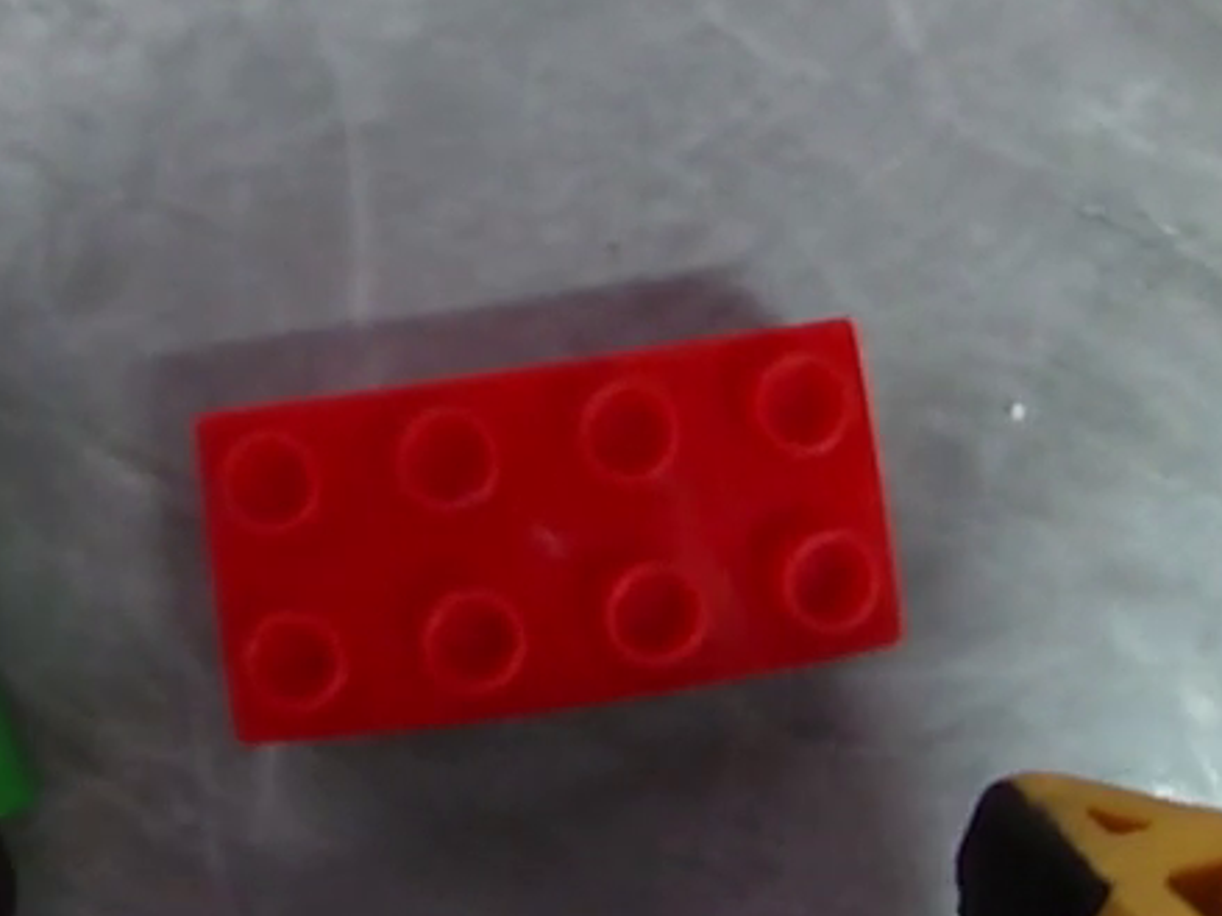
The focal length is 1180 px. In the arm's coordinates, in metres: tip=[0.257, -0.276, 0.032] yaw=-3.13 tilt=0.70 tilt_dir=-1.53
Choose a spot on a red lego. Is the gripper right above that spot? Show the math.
Red lego: pixel (605, 530)
Going straight down, the gripper lands at: (516, 791)
Gap right in the picture ≈ 0.008 m
Gap up in the picture ≈ 0.028 m
Picture right, in the arm's axes = (cos(yaw), sin(yaw)) = (cos(-3.13), sin(-3.13)) = (-1.000, -0.012)
Picture up, in the arm's axes = (-sin(yaw), cos(yaw)) = (0.012, -1.000)
Move = gap right * picture right + gap up * picture up = 0.008 * (-1.000, -0.012) + 0.028 * (0.012, -1.000) = (-0.008, -0.028) m
Target = tip + move = (0.257, -0.276) + (-0.008, -0.028) = (0.249, -0.304) m
Distance to move = sqrt((-0.008)^2 + (-0.028)^2) = 0.029 m
Lined up (within 0.02 m)? 0.029 >= 0.02, so no
